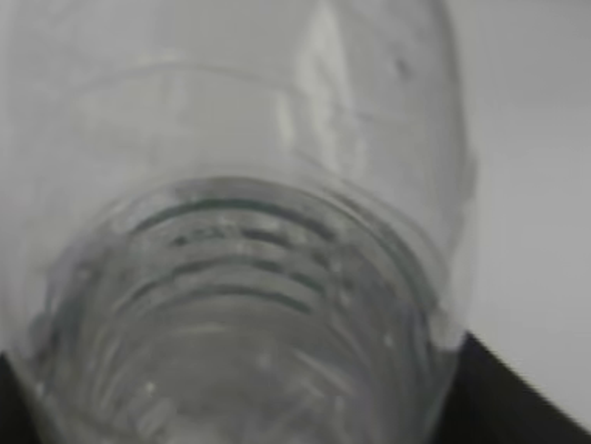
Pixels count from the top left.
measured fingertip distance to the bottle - 12.7 cm
